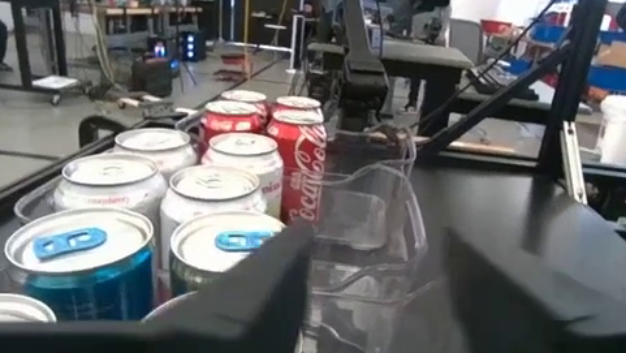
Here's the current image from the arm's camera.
| depth offset the spot at [471, 207] relative to the spot at [289, 257] | 19.1 inches |
| depth offset the spot at [549, 250] relative to the spot at [505, 288] | 15.4 inches |
| closest to lens, the spot at [69, 60] or the spot at [547, 172] | the spot at [547, 172] |
| the spot at [452, 188] depth value | 24.8 inches |
